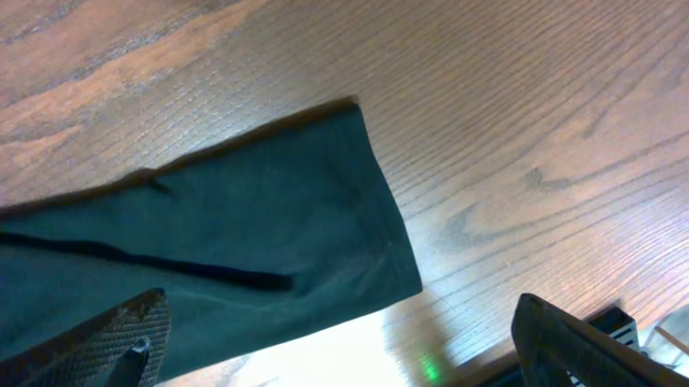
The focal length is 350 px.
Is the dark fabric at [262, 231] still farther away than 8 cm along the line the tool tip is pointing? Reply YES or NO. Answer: YES
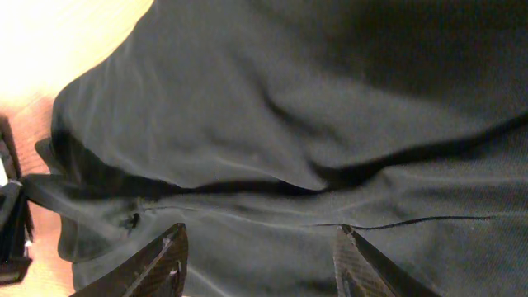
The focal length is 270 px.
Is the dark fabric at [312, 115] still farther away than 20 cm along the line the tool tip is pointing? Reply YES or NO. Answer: NO
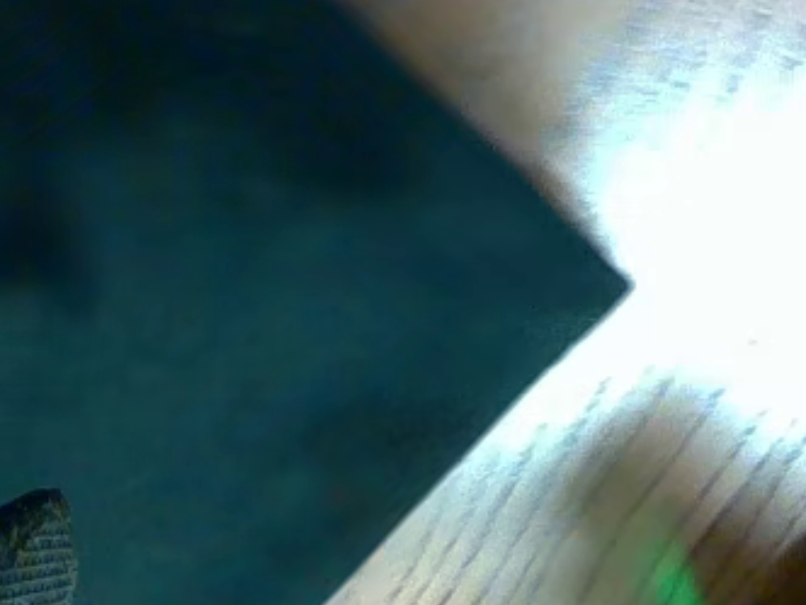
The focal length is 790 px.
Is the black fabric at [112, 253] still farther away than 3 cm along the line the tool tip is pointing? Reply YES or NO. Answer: YES
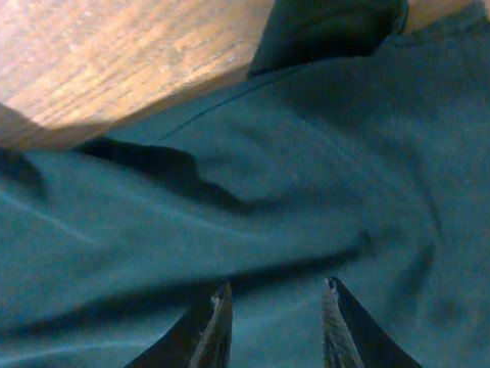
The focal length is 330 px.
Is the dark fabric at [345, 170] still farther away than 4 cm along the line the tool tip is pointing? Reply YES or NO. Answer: YES
